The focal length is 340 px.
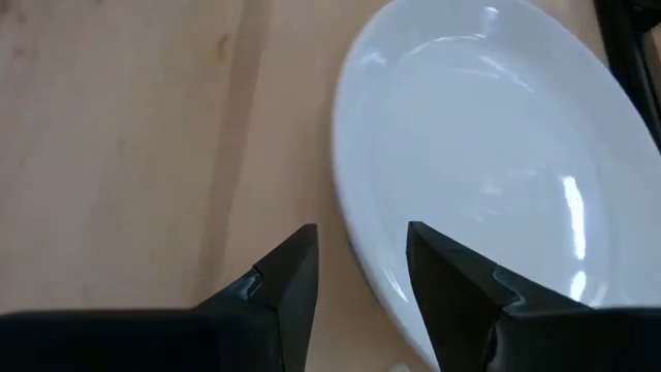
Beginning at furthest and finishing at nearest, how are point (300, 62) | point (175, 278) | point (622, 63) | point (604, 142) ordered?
1. point (622, 63)
2. point (604, 142)
3. point (300, 62)
4. point (175, 278)

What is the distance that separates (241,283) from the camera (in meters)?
0.067

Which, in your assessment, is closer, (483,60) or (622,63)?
(483,60)

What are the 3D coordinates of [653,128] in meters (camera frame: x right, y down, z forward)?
(0.261, -0.046, 0.267)

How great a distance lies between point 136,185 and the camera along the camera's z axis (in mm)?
142

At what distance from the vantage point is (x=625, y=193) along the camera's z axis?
0.713 feet

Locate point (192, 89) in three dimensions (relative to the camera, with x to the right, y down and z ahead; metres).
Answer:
(-0.066, -0.047, 0.162)

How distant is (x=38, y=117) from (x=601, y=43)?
0.418 metres

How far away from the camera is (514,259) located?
187mm

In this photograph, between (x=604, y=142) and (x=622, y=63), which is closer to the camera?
(x=604, y=142)

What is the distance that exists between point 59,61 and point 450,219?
200 millimetres

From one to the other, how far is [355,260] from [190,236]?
0.078 metres

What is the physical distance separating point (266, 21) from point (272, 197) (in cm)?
10.2

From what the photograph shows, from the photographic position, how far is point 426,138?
0.187 meters

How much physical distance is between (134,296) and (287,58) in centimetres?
13.7

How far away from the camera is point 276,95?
6.96 inches

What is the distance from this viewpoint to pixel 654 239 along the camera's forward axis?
0.682ft

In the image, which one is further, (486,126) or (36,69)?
(486,126)

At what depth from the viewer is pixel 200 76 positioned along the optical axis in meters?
0.165

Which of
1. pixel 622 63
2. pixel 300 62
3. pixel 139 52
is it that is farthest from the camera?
pixel 622 63

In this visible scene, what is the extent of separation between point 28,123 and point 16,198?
0.031 meters

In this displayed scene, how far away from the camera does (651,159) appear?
0.216 metres

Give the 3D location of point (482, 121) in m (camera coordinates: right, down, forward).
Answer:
(0.095, -0.040, 0.205)
